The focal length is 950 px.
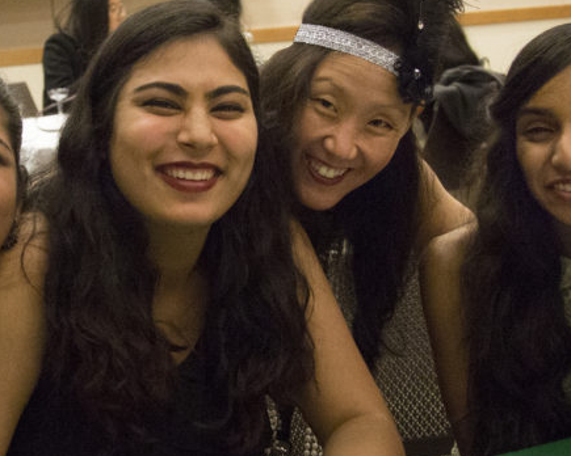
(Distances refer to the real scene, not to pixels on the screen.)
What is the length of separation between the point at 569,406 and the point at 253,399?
0.66 metres

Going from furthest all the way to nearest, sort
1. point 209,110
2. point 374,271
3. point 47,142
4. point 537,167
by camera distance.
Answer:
point 47,142, point 374,271, point 537,167, point 209,110

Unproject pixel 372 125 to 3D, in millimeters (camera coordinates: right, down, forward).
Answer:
(179, -213, 2013)

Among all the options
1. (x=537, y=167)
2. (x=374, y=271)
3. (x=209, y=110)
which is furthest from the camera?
(x=374, y=271)

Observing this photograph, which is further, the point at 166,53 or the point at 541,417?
the point at 541,417

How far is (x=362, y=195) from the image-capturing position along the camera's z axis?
2190 mm

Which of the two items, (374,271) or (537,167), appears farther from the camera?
(374,271)

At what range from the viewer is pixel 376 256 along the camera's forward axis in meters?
2.20

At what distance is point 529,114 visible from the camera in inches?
72.6

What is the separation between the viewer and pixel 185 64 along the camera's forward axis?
1.50m

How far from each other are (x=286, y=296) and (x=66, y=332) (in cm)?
40

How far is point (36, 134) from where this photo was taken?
404 cm

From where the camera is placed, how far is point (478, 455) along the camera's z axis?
1.96 metres

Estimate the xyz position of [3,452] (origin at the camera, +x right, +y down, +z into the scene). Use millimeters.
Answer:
(-418, 333, 1374)

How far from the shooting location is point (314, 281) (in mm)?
1758

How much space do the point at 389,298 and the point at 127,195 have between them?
867mm

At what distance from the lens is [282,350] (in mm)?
1603

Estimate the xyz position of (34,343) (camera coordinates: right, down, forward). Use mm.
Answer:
(-381, 176, 1424)

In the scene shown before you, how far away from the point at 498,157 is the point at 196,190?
717mm

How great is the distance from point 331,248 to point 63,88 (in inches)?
123

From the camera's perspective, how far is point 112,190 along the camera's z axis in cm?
157

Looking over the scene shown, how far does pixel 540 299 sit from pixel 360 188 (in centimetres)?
50

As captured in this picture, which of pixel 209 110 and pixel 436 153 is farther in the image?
pixel 436 153
